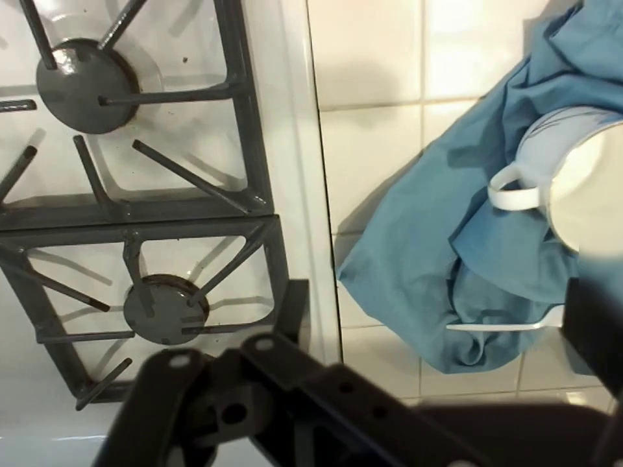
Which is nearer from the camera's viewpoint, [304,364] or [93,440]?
[304,364]

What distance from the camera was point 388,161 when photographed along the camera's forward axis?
403 mm

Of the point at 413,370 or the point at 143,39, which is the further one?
the point at 413,370

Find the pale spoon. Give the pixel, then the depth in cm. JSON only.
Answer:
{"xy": [498, 327], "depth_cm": 45.1}

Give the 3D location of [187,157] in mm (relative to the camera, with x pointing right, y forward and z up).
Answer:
(-107, 426, 66)

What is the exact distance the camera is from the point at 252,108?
1.252 ft

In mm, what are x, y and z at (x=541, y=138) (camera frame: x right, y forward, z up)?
(157, 313, 65)

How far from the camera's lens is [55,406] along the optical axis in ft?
2.007

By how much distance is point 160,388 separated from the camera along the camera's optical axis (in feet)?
0.333

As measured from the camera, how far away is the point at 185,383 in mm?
102

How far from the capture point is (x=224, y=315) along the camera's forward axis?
519 mm

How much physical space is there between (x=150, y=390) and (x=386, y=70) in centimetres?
31.9

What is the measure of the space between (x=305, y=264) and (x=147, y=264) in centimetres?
16.1

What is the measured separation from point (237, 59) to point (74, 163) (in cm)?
18.6

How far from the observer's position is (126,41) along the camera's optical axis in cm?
37.9

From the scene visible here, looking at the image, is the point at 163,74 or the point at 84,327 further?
the point at 84,327

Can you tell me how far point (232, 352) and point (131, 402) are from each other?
0.093 feet

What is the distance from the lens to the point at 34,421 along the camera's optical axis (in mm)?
629
